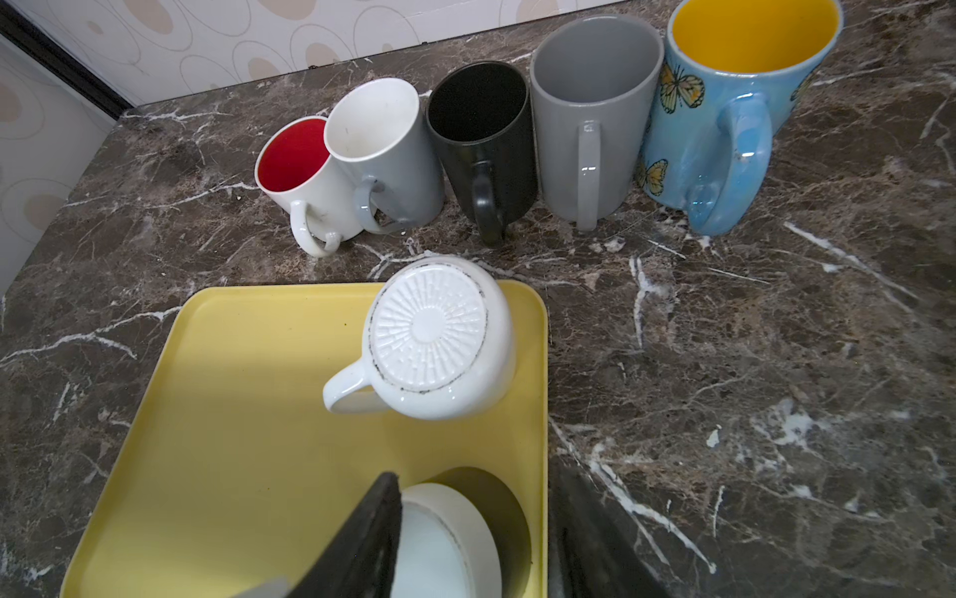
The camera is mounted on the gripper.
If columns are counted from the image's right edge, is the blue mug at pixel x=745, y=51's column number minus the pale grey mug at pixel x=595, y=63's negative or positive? negative
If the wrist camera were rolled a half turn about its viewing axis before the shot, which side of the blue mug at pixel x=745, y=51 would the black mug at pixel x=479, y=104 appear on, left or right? right
